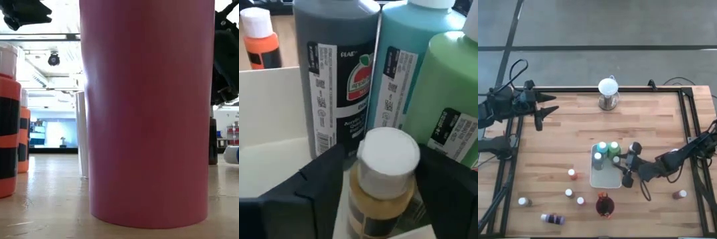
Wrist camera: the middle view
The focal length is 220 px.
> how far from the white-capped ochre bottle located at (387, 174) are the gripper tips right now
2.4 cm.
